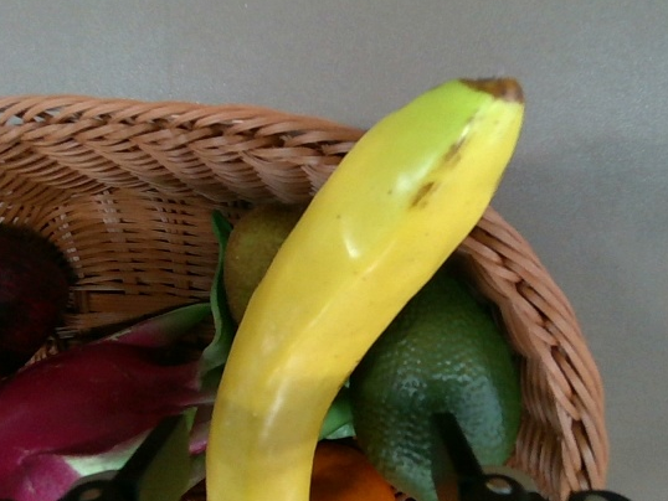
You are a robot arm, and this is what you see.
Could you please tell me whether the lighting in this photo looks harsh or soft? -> Fairly soft
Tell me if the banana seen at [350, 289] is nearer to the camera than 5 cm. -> no
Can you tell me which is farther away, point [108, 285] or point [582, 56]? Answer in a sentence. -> I think point [108, 285].
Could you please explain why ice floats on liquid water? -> Ice floats because water expands as it freezes, making ice less dense than liquid water.
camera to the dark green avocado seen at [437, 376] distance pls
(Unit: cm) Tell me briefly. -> About 16.1 cm from the camera.
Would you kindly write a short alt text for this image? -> A yellow banana rests over other fruit in a brown wicker basket.
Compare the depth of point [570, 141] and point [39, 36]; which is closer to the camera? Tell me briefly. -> Point [570, 141], it seems.
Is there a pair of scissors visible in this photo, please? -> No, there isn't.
